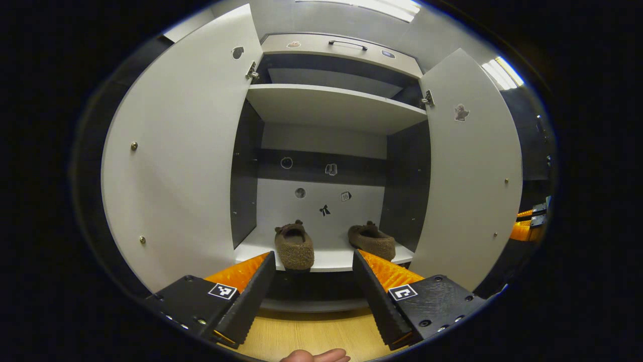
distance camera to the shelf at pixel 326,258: 14.2 inches
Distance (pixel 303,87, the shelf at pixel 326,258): 18.7 inches
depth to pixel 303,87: 12.3 inches
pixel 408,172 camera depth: 18.1 inches
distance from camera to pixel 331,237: 20.6 inches
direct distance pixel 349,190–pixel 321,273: 14.6 inches
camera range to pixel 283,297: 13.9 inches
